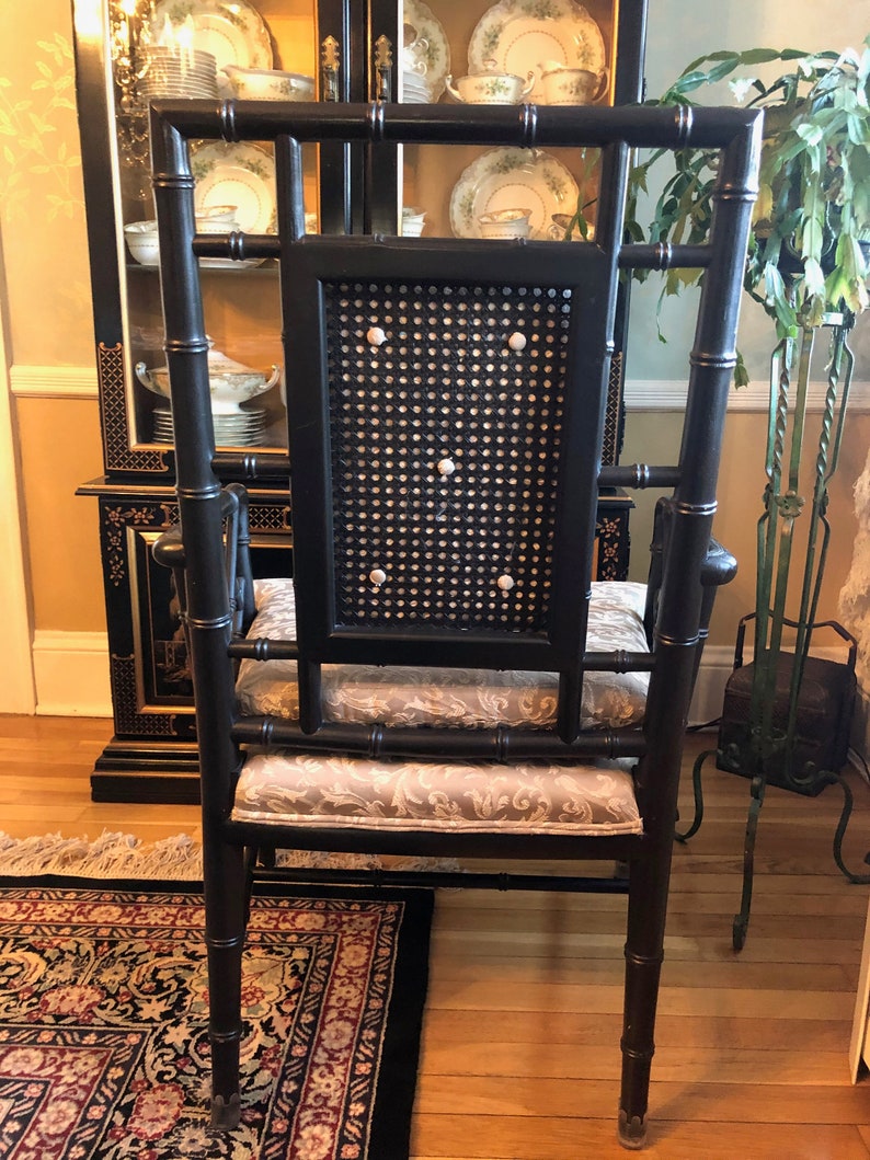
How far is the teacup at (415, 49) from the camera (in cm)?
181.0
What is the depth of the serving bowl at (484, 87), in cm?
181.2
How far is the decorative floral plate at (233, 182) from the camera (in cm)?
190.0
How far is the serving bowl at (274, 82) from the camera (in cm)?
177.1
